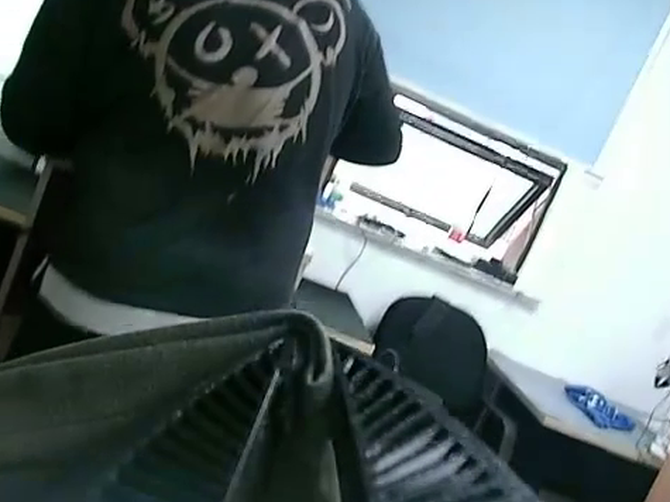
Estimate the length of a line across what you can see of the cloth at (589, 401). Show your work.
Physical size ~ 24.4 cm
Edge pixels: (569, 385), (624, 431)
Size in pixels = sqrt((624 - 569)**2 + (431 - 385)**2) = 72 px
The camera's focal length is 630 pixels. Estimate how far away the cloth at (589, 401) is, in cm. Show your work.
Depth = focal length * physical size / size in pixels = 630 * 24.4 / 72 = 213.5 cm
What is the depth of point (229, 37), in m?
0.745
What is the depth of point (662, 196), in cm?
233.6
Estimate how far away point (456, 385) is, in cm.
209.1
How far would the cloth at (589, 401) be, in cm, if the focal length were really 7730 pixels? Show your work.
Depth = focal length * physical size / size in pixels = 7730 * 24.4 / 72 = 2619.6 cm
